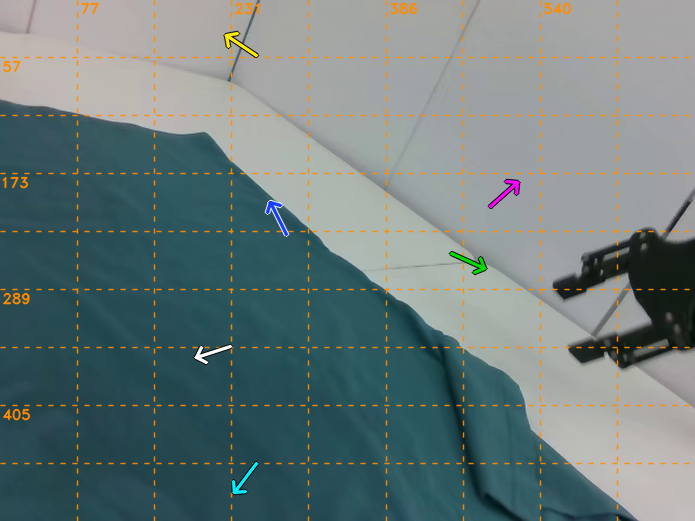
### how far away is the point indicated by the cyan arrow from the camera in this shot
0.350 m

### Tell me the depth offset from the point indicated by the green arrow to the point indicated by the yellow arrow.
0.221 m

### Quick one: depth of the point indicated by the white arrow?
0.439 m

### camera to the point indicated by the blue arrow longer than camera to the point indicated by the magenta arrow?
No

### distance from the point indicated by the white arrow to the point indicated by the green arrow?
0.556 m

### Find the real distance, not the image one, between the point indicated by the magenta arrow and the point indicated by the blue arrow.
0.358 m

